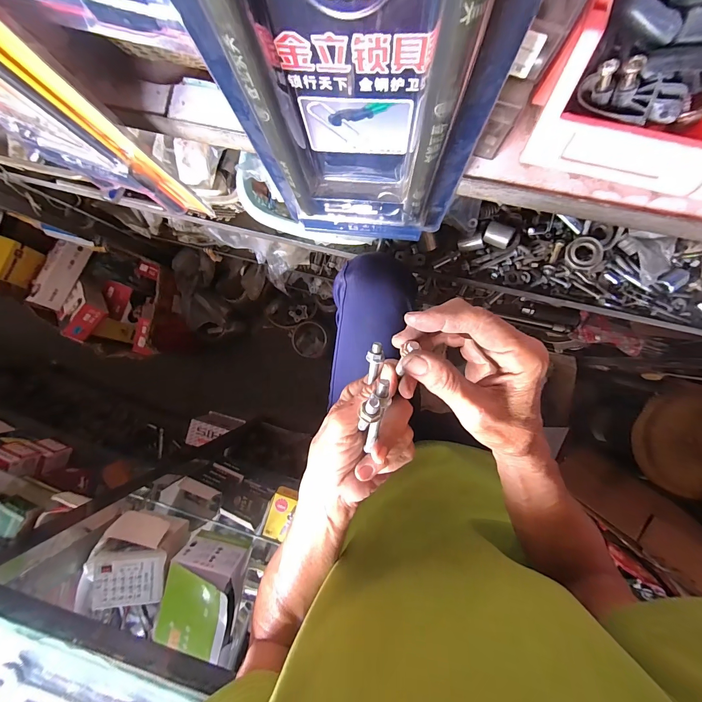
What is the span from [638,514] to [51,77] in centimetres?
116.9

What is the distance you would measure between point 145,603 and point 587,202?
798mm

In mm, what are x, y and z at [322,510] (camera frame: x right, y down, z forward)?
(-25, 138, 284)

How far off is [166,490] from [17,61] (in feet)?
2.426

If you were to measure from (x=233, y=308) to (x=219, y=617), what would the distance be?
0.887 meters

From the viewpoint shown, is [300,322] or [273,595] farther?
[300,322]

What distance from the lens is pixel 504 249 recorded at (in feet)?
1.550

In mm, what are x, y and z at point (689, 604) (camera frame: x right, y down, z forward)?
(238, 178, 230)

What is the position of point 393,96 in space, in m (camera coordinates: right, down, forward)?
(0.021, -0.129, 0.166)

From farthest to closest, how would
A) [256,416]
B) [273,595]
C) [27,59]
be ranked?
[256,416], [273,595], [27,59]

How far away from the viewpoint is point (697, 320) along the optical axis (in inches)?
18.55

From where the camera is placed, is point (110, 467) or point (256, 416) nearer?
point (110, 467)

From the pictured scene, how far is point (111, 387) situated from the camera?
1.232 meters

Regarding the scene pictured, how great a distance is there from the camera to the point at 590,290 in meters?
0.481

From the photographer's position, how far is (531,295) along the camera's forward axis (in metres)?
0.487

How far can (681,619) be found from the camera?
22.4 centimetres

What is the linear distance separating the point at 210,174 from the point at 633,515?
43.68 inches

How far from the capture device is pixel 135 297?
1.015 meters

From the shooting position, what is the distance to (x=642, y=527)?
760mm

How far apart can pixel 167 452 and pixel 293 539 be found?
3.595 ft

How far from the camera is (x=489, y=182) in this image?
23.5 cm

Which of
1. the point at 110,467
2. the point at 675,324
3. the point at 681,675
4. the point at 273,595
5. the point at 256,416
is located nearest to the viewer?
the point at 681,675

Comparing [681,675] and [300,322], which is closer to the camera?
[681,675]
